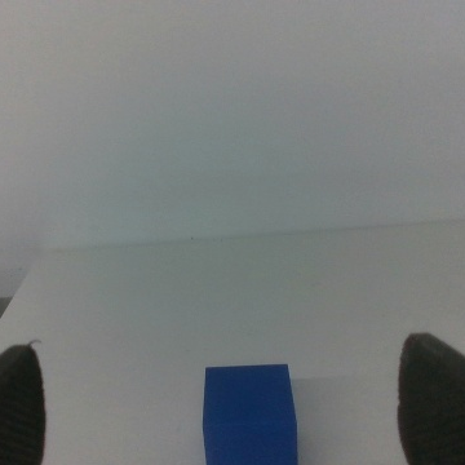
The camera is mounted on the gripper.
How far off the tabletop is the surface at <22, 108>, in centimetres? 16.0 cm
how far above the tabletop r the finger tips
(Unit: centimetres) 19.4 cm
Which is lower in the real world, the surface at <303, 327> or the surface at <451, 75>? the surface at <303, 327>
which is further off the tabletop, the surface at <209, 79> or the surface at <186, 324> the surface at <209, 79>
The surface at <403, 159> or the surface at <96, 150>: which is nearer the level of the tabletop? the surface at <403, 159>
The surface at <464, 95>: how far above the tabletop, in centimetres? 13.5 cm
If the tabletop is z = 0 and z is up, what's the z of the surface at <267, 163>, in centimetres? 8.2 cm
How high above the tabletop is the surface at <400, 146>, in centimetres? 8.8 cm
